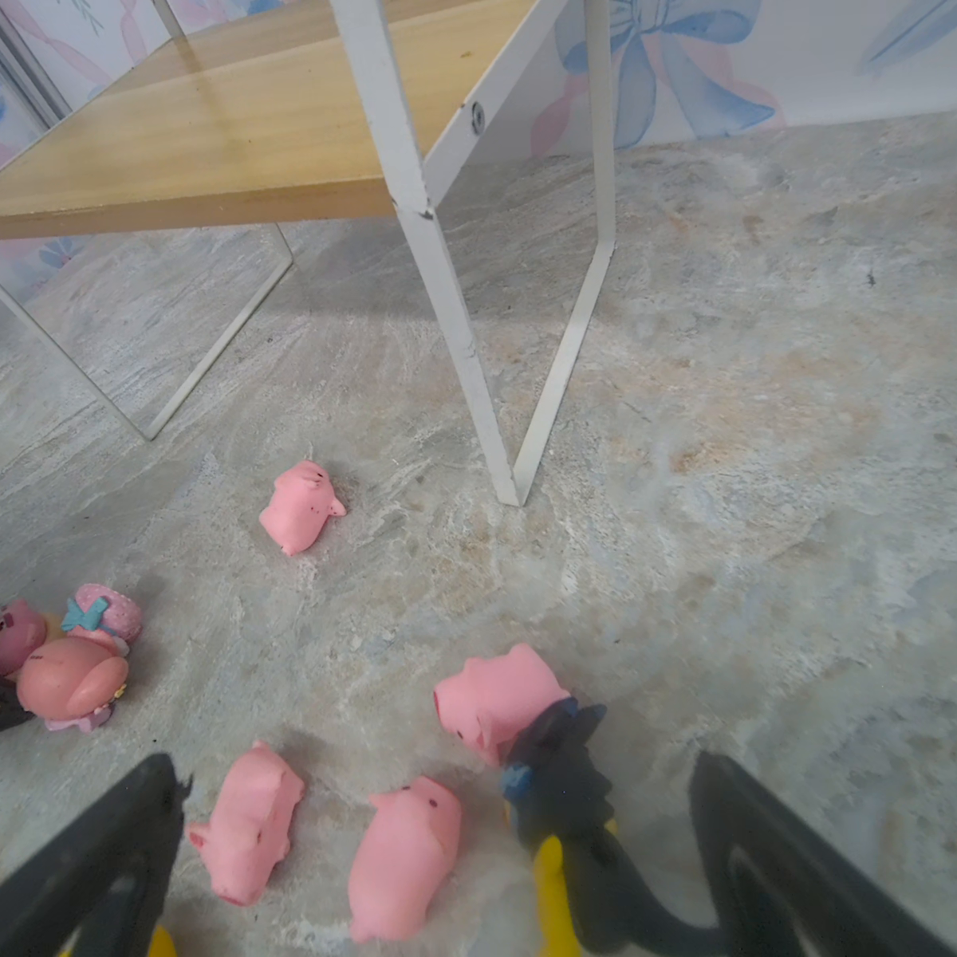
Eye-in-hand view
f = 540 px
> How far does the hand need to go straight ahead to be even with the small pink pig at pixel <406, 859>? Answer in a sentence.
Ignoring sideways offset, the small pink pig at pixel <406, 859> is ahead of the fingertips along the approach axis by 4.3 cm.
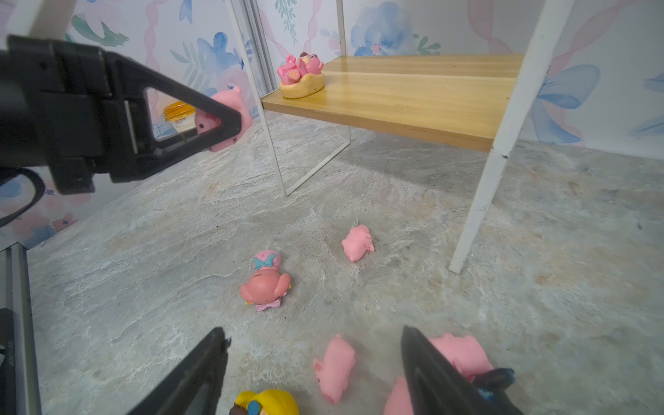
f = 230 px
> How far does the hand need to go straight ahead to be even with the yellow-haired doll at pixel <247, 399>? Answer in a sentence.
Ignoring sideways offset, the yellow-haired doll at pixel <247, 399> is ahead of the fingertips along the approach axis by 4.3 cm.
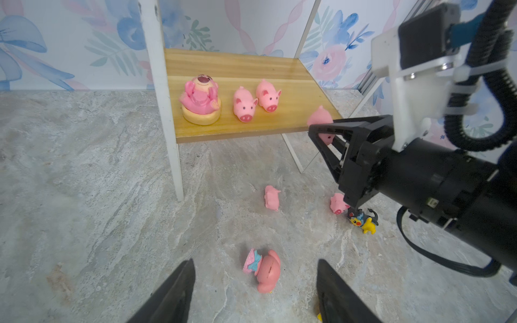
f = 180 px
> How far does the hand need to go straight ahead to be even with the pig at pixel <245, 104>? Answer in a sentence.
Ignoring sideways offset, the pig at pixel <245, 104> is ahead of the fingertips along the approach axis by 19.0 cm.
